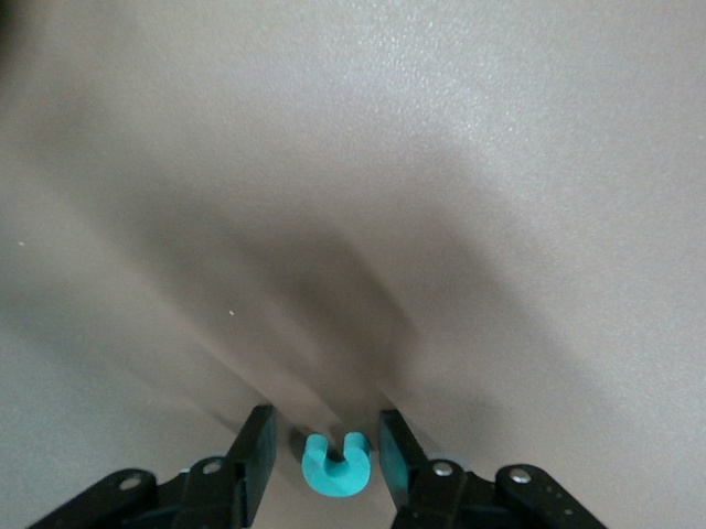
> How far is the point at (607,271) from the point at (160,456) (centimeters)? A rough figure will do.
17
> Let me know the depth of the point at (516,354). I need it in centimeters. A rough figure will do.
14
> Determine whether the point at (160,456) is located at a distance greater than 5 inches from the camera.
Yes
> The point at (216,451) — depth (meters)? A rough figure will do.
0.16
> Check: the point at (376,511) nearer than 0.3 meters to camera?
Yes
